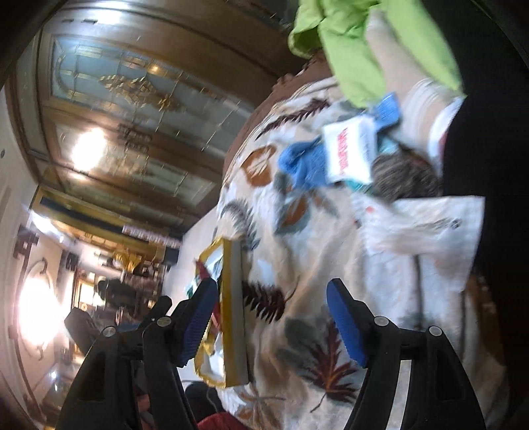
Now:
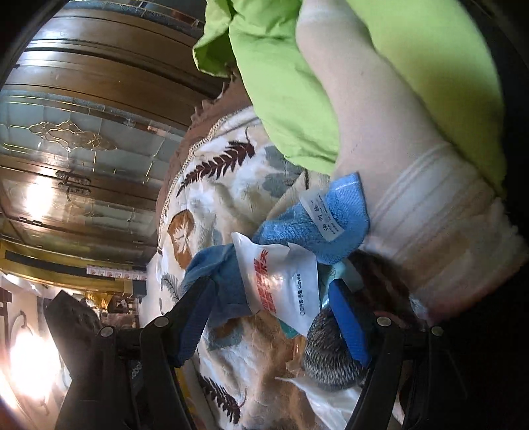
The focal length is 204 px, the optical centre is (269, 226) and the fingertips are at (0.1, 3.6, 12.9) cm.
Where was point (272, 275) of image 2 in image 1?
[350, 139]
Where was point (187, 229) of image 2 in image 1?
[269, 153]
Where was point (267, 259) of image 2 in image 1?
[347, 130]
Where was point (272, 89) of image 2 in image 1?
[349, 64]
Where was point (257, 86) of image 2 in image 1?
[340, 62]
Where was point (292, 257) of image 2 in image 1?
[363, 124]
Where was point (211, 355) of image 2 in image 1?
[274, 242]
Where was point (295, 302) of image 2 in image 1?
[364, 152]
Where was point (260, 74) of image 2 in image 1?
[341, 55]
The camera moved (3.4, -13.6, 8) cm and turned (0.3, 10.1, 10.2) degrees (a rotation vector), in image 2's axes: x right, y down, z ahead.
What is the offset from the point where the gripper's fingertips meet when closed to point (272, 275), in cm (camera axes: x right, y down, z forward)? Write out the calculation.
Match in image 1: (350, 139)
Lens distortion: too large to triangulate
Depth ≈ 12.2 cm
Right of the camera = (x − centre x) × depth ÷ focal length = (272 − 269) × 12.2 ÷ 204 = 0.2 cm
Down from the camera = (y − centre y) × depth ÷ focal length = (275 − 226) × 12.2 ÷ 204 = 2.9 cm
From the fingertips = (right, down, depth) − fingertips = (0.2, 2.9, 12.2) − (0.1, 3.6, 12.9) = (0.1, -0.7, -0.7) cm
Would the fingertips close on that exact spot? yes
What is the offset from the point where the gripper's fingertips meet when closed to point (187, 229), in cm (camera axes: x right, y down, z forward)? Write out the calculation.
Match in image 1: (269, 153)
Lens distortion: small
Corrected for the turn = (269, 153) rotated by (-0.3, -10.1, -10.2) degrees = (220, 157)
Parallax in y = 157 − 229 = -72 px
Pixels from centre = 157 − 226 = -69 px
Depth = (focal length × move down − pixels from centre × move ahead) ÷ parallax = (204 × (-13.6) − (-69) × 8) ÷ (-72) = (-2774.4 − (-552)) ÷ (-72) = -2222.4 ÷ (-72) = 30.9 cm
Right of the camera ≈ -13.1 cm
Down from the camera ≈ 0.5 cm
From the fingertips = (right, down, depth) − fingertips = (-13.1, 0.5, 30.9) − (0.1, 3.6, 12.9) = (-13.2, -3.1, 18.0) cm
Would the fingertips close on that exact spot? no
